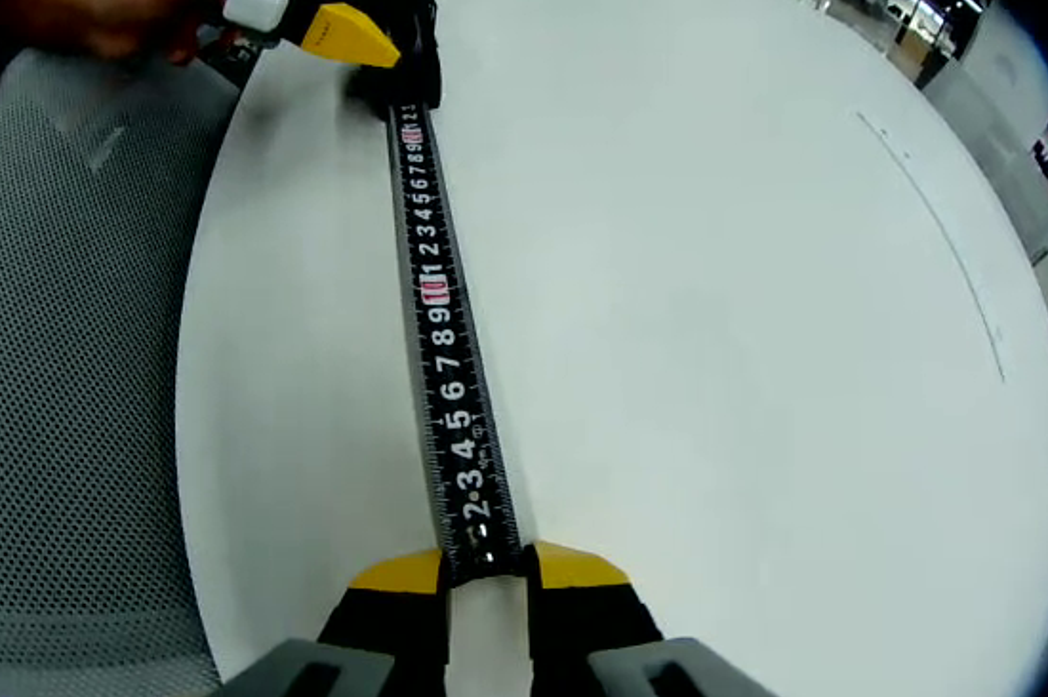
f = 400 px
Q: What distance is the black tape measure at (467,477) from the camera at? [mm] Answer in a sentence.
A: From the lens, the black tape measure at (467,477) is about 124 mm away.
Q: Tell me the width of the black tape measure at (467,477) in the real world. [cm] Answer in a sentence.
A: The breadth of the black tape measure at (467,477) is about 2.4 cm.
